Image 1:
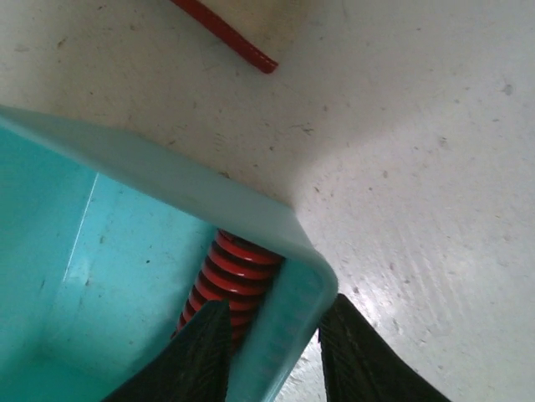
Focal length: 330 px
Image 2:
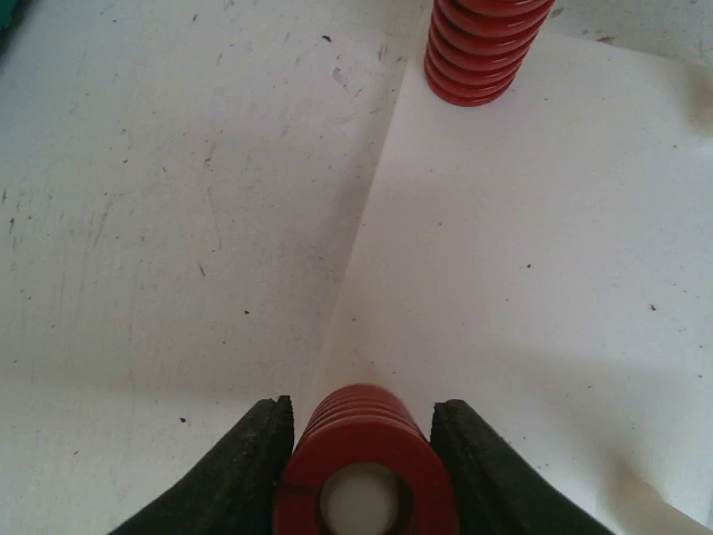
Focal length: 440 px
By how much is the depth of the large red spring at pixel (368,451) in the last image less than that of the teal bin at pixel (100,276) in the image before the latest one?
8 cm

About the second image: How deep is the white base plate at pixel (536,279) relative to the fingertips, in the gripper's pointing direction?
5 cm

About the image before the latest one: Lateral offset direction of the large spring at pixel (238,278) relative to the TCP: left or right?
left

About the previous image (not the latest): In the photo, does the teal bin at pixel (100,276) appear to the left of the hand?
yes

